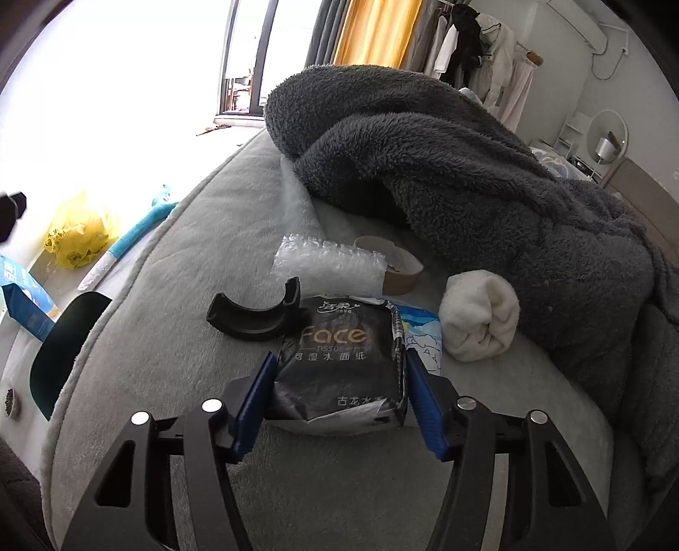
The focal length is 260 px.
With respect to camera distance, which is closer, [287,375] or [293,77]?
[287,375]

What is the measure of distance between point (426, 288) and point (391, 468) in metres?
0.140

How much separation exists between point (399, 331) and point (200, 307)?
0.110m

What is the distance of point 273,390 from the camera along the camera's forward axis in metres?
0.097

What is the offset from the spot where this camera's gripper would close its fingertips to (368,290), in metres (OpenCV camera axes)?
(0.015, -0.034, 0.012)

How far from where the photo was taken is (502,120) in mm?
1336

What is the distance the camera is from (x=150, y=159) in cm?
107.2

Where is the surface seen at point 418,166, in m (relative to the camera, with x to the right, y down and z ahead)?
(0.054, -0.082, 0.160)

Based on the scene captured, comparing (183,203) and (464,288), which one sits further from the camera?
(183,203)

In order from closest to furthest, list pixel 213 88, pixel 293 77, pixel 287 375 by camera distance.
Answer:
1. pixel 287 375
2. pixel 293 77
3. pixel 213 88

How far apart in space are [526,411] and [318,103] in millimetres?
319

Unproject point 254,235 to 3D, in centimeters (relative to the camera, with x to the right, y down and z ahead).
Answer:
(-6.5, -3.8, 19.0)

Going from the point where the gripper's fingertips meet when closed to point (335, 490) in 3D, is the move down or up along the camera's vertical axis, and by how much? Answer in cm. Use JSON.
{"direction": "down", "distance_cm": 5.3}

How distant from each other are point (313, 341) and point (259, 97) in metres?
2.379

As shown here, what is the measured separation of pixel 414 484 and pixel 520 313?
0.508 feet

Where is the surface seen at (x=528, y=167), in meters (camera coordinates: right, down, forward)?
(0.195, -0.122, 0.196)

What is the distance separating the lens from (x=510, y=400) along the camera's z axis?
0.145 metres

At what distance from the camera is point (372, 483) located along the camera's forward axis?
93 millimetres

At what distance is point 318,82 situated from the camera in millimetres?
203

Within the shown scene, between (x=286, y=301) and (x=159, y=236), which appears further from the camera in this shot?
(x=159, y=236)

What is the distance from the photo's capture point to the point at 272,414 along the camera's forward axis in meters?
0.090

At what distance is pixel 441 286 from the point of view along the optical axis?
0.690ft

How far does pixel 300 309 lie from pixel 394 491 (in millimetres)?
104

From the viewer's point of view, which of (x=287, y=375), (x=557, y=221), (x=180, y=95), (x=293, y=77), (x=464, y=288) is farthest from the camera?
(x=180, y=95)

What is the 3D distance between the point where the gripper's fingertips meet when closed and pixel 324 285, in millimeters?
39

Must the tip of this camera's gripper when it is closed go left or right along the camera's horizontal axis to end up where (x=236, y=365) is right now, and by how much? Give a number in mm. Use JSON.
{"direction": "left", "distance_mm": 52}

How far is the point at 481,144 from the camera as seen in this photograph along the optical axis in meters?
0.176
